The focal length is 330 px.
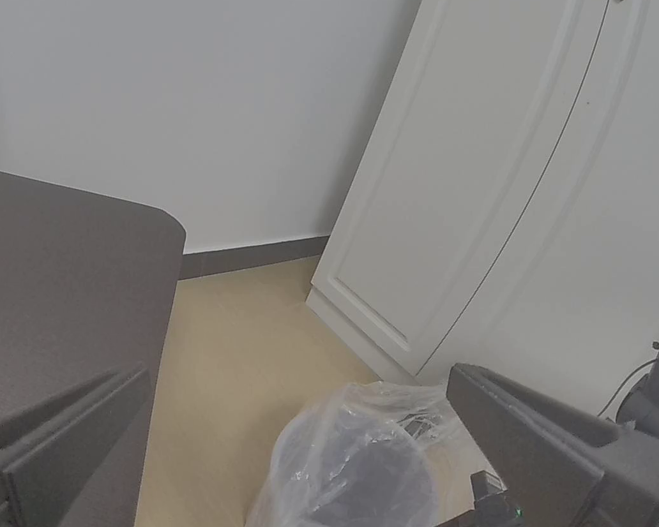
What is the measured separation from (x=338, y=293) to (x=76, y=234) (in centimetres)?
73.9

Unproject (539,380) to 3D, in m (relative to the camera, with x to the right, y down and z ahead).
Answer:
(0.432, 0.253, 0.618)

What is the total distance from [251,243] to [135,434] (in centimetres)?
89.0

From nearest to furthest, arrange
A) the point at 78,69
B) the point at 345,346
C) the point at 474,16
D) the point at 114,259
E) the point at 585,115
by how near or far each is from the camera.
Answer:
the point at 114,259 → the point at 78,69 → the point at 585,115 → the point at 474,16 → the point at 345,346

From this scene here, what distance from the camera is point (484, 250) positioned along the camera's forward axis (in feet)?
2.129

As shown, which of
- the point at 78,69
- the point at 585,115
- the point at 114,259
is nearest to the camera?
the point at 114,259

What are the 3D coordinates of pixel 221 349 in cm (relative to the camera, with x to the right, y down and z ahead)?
(-25.7, 21.4, 77.1)

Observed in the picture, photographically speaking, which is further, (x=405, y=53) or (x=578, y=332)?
(x=405, y=53)

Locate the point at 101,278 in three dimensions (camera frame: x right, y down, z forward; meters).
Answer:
(-0.176, 0.017, 0.222)

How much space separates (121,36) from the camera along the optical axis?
1.394ft

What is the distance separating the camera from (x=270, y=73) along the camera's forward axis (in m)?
0.692

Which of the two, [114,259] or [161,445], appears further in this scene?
[161,445]

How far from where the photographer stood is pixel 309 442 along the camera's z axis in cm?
40.9

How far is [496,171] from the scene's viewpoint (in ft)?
1.976

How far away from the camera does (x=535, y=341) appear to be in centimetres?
61.4

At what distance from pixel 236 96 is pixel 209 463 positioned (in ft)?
2.518

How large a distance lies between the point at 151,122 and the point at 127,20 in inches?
8.35

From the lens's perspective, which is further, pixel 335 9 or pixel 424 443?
pixel 335 9

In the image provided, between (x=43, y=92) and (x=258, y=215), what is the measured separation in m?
0.661

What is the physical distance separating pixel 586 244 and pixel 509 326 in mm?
221

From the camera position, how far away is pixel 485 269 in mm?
654

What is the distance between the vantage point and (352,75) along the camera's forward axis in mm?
877

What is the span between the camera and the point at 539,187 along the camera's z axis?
0.557m
